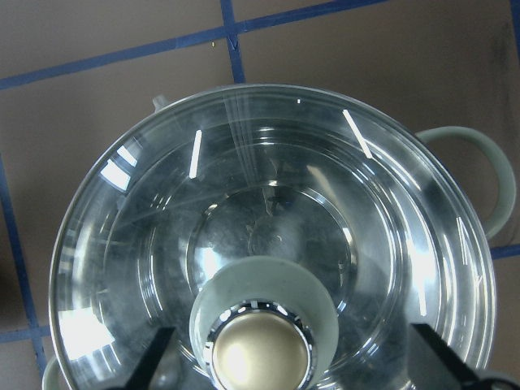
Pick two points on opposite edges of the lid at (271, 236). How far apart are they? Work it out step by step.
Actual size ≈ 22.9 cm
Edges: (58, 237), (483, 236)
Size in the image = sqrt((483 - 58)^2 + (237 - 236)^2) = 425 px
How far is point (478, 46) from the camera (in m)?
0.317
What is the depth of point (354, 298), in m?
0.287
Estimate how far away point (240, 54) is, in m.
0.332
